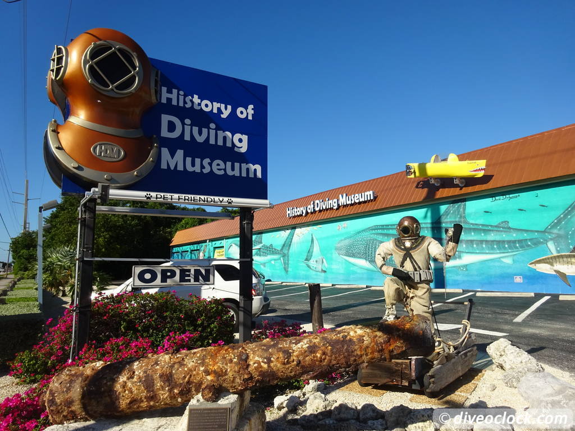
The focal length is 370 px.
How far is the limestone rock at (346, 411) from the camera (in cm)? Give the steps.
Endpoints: (331, 411), (358, 411)
Actual span ≈ 28.0 cm
Apparent span = 358 − 331 = 27 px
Depth = focal length × actual span ÷ apparent span = 370 × 28.0 ÷ 27 = 383.7 cm
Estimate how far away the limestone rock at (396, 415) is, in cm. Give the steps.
Endpoints: (384, 412), (411, 412)
Actual span ≈ 26.1 cm
Apparent span = 411 − 384 = 27 px
Depth = focal length × actual span ÷ apparent span = 370 × 26.1 ÷ 27 = 357.7 cm
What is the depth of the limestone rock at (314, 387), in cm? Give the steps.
Endpoints: (302, 390), (325, 384)
Actual span ≈ 31.4 cm
Apparent span = √((325 − 302)² + (390 − 384)²) = 24 px
Depth = focal length × actual span ÷ apparent span = 370 × 31.4 ÷ 24 = 484.1 cm
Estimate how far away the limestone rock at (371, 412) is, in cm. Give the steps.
Endpoints: (358, 412), (383, 412)
Actual span ≈ 26.1 cm
Apparent span = 383 − 358 = 25 px
Depth = focal length × actual span ÷ apparent span = 370 × 26.1 ÷ 25 = 386.3 cm
